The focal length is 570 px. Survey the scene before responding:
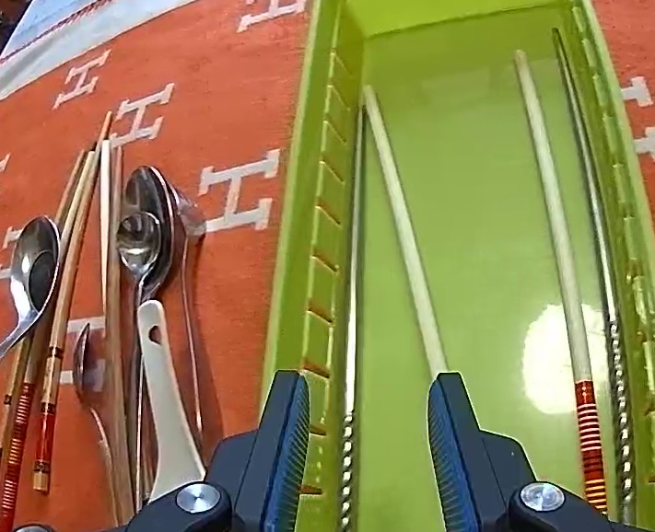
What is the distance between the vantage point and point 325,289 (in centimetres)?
20.5

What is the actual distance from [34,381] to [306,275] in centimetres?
18.9

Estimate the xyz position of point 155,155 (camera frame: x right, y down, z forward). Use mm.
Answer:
(-101, -64, 315)

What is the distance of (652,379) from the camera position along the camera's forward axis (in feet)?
0.446

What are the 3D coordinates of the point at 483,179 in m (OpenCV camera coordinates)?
(0.063, -0.035, 0.220)

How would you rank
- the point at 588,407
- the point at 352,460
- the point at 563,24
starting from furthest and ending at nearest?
1. the point at 563,24
2. the point at 352,460
3. the point at 588,407

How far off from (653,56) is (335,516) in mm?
235

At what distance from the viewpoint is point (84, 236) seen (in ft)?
1.027

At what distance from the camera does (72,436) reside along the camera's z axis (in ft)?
0.835

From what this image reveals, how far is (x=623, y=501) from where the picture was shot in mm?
148

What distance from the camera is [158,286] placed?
0.263 m

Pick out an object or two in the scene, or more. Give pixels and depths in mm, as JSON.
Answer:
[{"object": "green tray", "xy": [290, 211], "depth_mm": 193}]

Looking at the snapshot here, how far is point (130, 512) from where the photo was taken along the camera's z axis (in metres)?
0.215

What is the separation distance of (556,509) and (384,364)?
0.132m

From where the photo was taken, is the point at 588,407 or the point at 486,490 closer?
the point at 486,490

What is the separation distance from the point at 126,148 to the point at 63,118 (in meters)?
0.102

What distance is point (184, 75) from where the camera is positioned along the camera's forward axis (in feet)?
1.112

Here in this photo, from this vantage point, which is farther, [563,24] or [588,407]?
[563,24]
